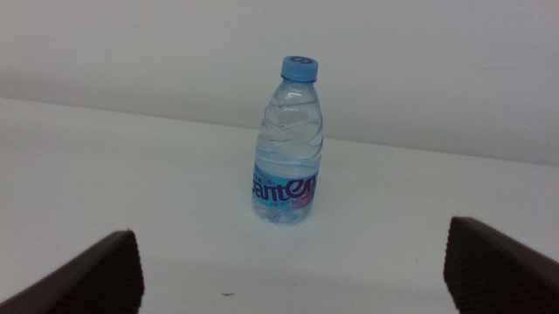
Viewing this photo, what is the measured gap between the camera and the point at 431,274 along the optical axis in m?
0.38

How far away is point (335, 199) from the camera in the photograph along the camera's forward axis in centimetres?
46.9

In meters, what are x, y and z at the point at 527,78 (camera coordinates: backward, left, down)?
(-0.618, -0.398, -0.125)

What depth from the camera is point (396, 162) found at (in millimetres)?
575

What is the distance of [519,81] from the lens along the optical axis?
2.036ft

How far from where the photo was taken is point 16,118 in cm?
53.1

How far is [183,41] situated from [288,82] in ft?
1.06

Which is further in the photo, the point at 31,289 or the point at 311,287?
the point at 311,287

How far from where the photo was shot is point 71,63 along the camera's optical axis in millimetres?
613

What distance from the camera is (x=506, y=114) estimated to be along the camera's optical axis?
2.134 ft

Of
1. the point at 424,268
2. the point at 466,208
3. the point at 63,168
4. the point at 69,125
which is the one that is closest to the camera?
the point at 424,268

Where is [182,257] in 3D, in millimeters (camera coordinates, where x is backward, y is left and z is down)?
(-353, 81, 88)

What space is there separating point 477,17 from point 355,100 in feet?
0.67

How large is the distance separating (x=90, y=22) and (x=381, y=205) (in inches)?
19.13

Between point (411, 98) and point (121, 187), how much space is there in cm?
45.8

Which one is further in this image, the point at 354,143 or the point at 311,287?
the point at 354,143

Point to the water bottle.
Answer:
(288, 145)

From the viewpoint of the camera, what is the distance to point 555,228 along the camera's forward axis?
1.570 feet
